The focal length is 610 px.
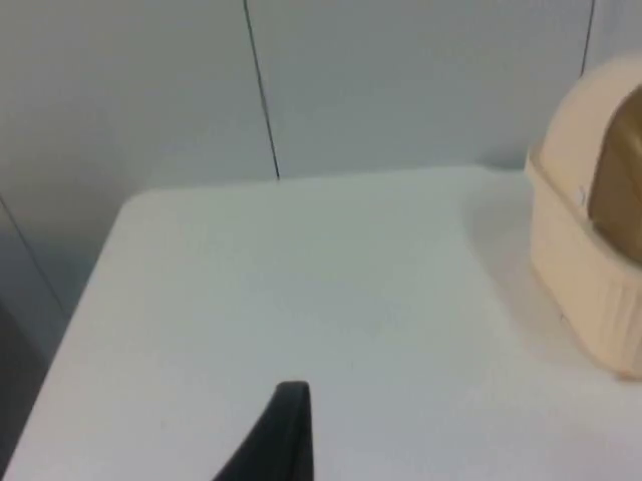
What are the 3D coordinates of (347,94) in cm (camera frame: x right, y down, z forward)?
(2.9, -19.9, 78.1)

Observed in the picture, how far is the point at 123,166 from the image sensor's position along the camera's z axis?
0.849m

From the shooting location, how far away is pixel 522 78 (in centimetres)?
77.2

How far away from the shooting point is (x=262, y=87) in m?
0.773

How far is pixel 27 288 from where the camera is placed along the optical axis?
3.289 ft

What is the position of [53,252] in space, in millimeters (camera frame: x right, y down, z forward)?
(-417, 1, 954)

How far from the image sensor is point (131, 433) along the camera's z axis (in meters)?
0.501

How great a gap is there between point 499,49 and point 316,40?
220 millimetres

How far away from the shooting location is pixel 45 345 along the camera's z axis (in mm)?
1096

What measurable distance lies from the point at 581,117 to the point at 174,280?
1.406ft

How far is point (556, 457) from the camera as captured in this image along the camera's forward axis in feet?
1.507

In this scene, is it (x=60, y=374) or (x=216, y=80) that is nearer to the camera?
(x=60, y=374)

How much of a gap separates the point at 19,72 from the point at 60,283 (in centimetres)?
36.8

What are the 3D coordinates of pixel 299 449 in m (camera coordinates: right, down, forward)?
(-0.004, 0.029, 0.090)

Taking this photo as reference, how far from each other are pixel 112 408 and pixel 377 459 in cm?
22.9

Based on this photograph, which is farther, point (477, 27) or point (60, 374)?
point (477, 27)

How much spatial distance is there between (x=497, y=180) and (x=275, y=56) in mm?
311

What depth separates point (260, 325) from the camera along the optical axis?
0.593 metres

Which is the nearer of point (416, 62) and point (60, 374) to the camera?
point (60, 374)

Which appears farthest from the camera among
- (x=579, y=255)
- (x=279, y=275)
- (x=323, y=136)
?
(x=323, y=136)

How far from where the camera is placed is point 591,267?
49.8cm

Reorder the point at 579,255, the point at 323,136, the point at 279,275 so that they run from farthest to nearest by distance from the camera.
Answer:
the point at 323,136
the point at 279,275
the point at 579,255

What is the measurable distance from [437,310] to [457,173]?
258 mm
